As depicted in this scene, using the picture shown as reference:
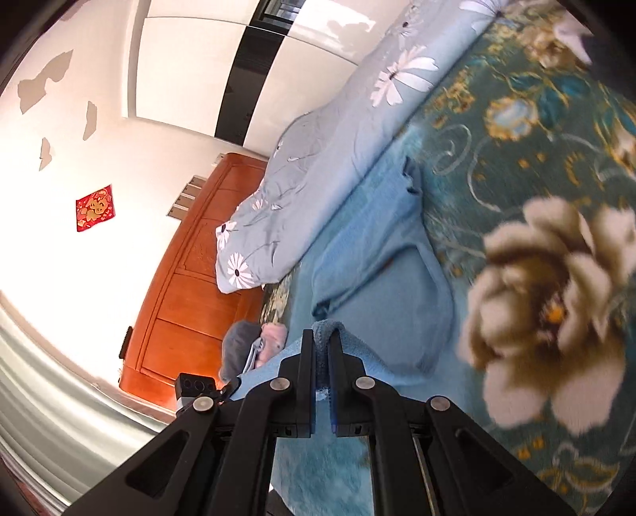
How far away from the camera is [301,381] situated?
0.083m

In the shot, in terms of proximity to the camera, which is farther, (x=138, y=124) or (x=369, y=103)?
(x=138, y=124)

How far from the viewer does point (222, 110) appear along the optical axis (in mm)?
1559

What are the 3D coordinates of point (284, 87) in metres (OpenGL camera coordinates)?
(-0.231, 1.328, -1.365)

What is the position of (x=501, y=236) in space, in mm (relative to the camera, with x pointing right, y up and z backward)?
(153, 30, -158)

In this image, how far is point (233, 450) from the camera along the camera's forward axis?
0.154 feet

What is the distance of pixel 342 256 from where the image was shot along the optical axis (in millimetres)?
429

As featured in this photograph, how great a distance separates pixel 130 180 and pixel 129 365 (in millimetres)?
1350

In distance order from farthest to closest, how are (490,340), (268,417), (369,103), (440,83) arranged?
(369,103) > (440,83) > (490,340) > (268,417)

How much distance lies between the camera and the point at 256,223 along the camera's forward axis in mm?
1034

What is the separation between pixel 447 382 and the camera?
163 millimetres

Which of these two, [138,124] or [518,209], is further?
[138,124]

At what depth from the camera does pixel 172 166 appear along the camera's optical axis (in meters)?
1.543

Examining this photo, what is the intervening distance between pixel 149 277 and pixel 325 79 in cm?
170.4

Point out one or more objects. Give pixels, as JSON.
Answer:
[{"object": "pale flowered quilt", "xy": [318, 166]}]

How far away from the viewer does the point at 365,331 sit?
0.317 m

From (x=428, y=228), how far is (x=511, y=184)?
119 millimetres

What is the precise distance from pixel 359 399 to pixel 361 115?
604 mm
